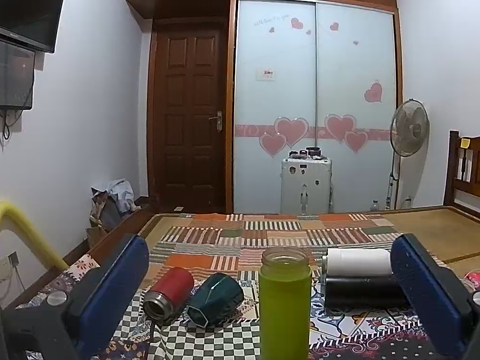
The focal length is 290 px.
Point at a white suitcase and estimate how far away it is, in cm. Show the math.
Pixel: (306, 184)
Endpoints: (281, 185), (331, 186)
Apparent size = sqrt((331 - 281)**2 + (186 - 185)**2) = 50 px
True size ~ 35.4 cm
Distance = focal length * true size / apparent size = 290 * 35.4 / 50 = 205.3 cm
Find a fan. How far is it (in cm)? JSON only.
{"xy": [408, 132], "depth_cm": 193.1}
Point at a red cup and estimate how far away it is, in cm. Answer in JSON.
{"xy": [169, 292], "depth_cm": 42.1}
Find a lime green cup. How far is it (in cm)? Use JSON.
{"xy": [285, 315], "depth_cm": 28.1}
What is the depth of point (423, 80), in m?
2.077
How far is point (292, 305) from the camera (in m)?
0.281
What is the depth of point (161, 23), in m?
2.788
